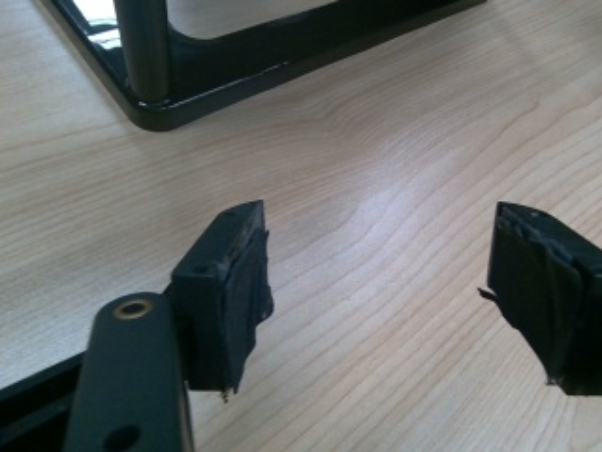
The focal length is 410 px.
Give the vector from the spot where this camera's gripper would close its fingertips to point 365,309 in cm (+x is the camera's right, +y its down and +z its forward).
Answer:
(0.6, 3.1, 5.0)

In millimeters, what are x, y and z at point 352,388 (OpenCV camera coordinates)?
(19, 59, 146)

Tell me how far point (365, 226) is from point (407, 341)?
5.1 centimetres

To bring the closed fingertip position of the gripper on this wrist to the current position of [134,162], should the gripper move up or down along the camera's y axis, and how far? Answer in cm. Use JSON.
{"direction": "up", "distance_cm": 2.7}

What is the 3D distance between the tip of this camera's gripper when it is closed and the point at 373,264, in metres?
0.063

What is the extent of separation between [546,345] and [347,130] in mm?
146

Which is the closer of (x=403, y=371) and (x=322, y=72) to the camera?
(x=403, y=371)

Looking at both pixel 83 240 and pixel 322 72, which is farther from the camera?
pixel 322 72

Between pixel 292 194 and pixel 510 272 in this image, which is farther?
pixel 292 194

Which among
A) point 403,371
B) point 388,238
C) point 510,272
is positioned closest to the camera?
point 510,272

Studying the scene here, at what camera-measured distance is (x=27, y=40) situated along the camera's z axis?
0.187 m

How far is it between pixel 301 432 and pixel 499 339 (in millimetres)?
91

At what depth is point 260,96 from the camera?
0.654ft

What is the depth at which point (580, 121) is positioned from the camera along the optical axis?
9.66 inches

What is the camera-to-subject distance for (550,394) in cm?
15.9

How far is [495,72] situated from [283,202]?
17.4cm

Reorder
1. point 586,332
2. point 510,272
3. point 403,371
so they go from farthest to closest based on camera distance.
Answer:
point 403,371 > point 510,272 > point 586,332

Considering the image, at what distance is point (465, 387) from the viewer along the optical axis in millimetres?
154

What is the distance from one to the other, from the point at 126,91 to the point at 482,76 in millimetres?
201

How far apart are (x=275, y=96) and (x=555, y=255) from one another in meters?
0.158

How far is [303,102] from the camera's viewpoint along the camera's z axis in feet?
0.668

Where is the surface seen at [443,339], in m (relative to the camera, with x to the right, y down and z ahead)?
(0.058, 0.046, 0.161)

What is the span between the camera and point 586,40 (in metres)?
0.293

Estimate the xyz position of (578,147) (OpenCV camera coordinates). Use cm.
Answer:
(17.0, -4.8, 23.4)

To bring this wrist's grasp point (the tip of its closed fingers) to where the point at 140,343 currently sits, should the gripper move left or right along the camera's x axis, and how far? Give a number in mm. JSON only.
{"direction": "left", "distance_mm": 44}

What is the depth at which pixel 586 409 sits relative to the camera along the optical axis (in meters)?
0.159

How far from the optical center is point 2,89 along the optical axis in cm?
17.4
